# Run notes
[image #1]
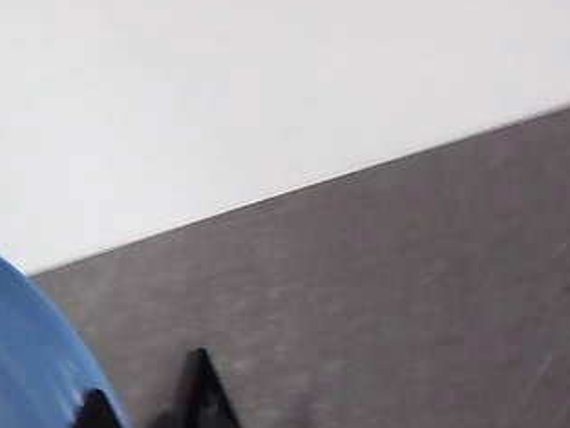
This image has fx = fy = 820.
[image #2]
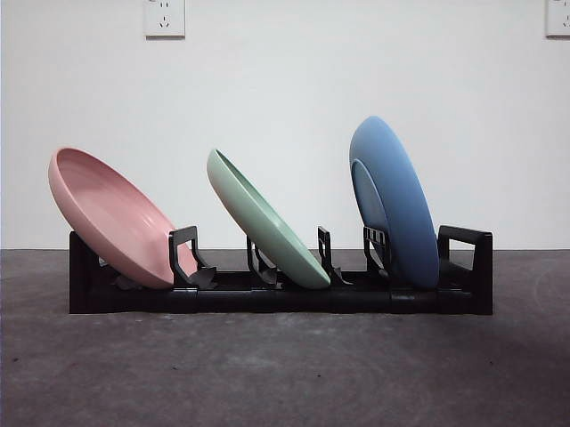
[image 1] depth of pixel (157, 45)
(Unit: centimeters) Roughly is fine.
approximately 71 cm

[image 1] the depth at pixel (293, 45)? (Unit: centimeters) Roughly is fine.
approximately 71 cm

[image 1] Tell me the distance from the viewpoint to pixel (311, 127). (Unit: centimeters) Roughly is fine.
approximately 73 cm

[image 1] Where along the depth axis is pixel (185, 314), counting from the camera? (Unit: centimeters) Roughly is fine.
approximately 59 cm

